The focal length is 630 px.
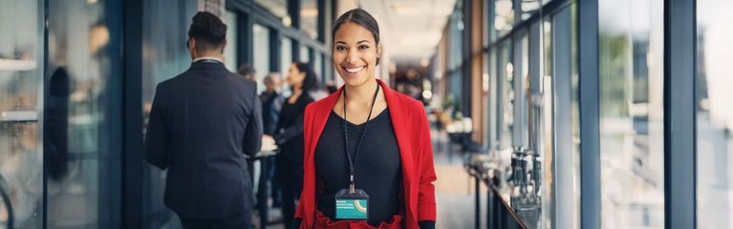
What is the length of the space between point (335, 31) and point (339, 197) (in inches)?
17.4

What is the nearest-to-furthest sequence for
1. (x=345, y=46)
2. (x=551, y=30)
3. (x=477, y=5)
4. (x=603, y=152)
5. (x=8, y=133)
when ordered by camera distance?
1. (x=345, y=46)
2. (x=8, y=133)
3. (x=603, y=152)
4. (x=551, y=30)
5. (x=477, y=5)

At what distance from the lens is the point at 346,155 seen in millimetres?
1721

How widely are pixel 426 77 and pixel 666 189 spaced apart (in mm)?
39632

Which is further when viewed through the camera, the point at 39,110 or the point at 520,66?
the point at 520,66

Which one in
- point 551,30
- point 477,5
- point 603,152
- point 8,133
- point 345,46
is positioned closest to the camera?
point 345,46

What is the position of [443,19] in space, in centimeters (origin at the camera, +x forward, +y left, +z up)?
(1677, -206, 253)

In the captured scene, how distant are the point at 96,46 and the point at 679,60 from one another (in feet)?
9.65

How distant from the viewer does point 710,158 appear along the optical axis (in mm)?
2117

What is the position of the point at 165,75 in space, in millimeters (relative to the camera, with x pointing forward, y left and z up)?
(4152, 1322, 255)

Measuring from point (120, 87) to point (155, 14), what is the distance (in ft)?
1.74

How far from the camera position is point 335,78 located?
8.98 metres

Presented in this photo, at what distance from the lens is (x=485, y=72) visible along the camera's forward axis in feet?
29.9

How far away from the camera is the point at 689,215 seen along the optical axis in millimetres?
2025

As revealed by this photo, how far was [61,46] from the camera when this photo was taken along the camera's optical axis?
3.18 m

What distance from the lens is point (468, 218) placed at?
5910 millimetres

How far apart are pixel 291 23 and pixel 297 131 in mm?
4739

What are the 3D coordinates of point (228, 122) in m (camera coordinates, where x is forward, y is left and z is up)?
(2.50, 0.55, -0.03)

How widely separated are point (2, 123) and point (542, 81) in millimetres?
2473

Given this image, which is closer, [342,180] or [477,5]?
[342,180]

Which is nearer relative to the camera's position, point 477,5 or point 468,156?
point 468,156

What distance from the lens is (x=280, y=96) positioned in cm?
587

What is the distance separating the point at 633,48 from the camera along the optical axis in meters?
3.02
